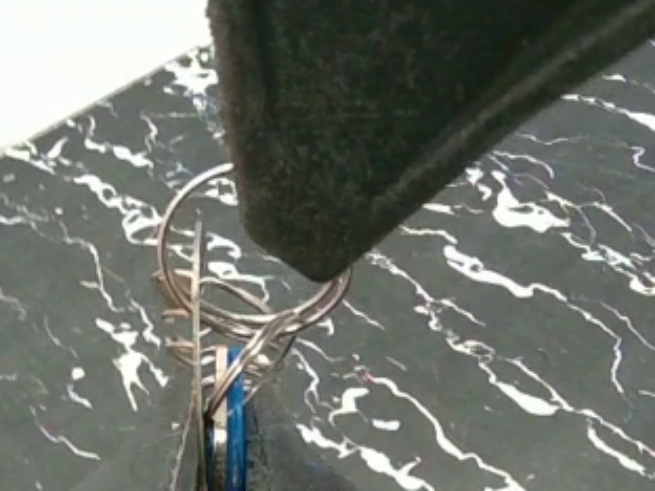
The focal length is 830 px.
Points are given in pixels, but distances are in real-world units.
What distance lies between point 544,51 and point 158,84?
21.46 inches

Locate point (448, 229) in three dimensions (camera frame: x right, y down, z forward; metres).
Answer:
(0.065, -0.008, 0.464)

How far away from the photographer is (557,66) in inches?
2.84

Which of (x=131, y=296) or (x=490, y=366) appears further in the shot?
(x=131, y=296)

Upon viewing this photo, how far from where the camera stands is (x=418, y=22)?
73mm

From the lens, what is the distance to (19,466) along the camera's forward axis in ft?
1.142

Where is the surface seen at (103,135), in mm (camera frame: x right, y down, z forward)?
(-150, -74, 545)

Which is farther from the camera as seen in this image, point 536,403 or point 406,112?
point 536,403

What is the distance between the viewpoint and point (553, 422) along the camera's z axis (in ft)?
1.201

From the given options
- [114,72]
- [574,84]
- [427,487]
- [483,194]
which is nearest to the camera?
[574,84]

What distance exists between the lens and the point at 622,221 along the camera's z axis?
46.6 centimetres

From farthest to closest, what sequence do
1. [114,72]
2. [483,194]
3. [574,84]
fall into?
[114,72]
[483,194]
[574,84]

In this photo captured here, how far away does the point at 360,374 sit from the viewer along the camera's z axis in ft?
1.272

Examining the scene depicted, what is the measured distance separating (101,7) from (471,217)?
306 mm

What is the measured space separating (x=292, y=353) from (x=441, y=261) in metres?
0.100

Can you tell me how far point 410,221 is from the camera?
471mm

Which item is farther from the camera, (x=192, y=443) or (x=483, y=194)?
(x=483, y=194)

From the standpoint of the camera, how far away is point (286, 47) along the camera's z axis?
0.075m

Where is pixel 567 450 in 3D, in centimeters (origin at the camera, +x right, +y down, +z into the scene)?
(10.1, 8.7, 35.5)

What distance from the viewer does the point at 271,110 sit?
78mm

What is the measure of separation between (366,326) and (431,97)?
1.107 ft

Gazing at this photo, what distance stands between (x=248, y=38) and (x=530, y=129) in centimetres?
48.2

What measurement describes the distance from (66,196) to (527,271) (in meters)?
0.273
